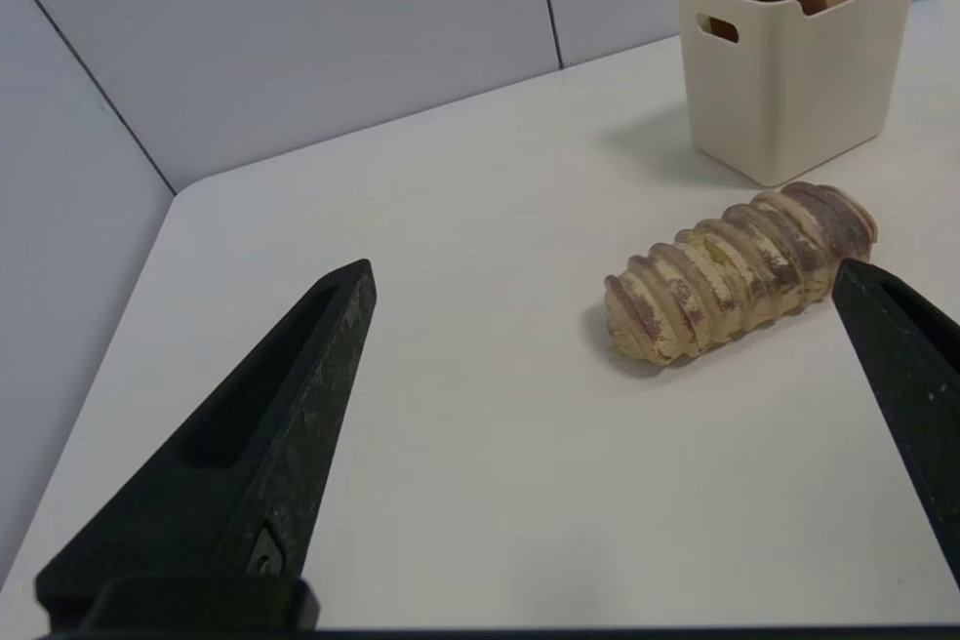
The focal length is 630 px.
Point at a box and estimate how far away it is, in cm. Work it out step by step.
Location: (785, 87)
Edge pixels: (683, 61), (897, 61)
Span in the image = 897 - 683 = 214 px
Actual span: about 13.2 cm
Depth = focal length * actual span / span in the image = 630 * 13.2 / 214 = 38.9 cm
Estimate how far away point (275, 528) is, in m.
0.078
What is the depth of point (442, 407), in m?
0.335
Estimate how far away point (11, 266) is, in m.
0.390
